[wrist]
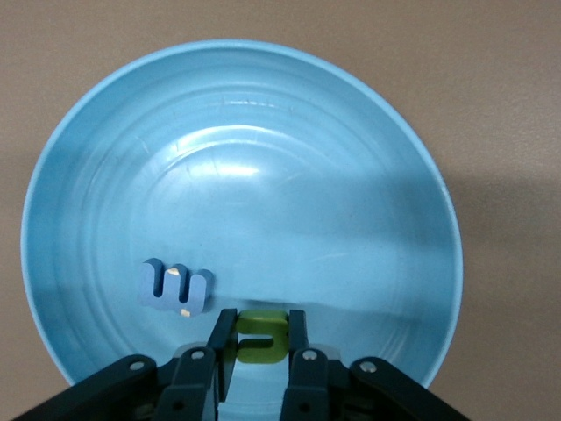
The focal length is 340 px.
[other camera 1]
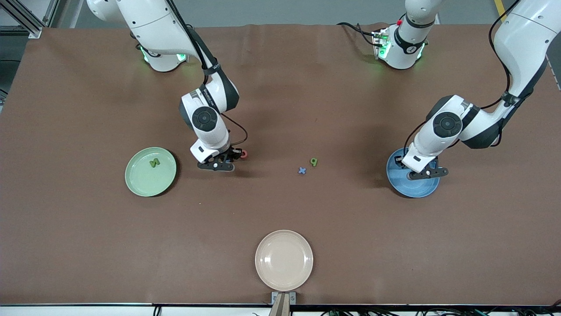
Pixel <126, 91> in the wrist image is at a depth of fifteen centimetres.
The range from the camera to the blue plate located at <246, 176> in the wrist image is sixteen centimetres.
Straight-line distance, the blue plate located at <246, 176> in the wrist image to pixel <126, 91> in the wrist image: six centimetres.
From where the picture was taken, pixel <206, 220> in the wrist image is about seventeen centimetres away.
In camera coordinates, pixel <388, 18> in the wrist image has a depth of fifteen centimetres.
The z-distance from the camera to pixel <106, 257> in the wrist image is eighteen centimetres.
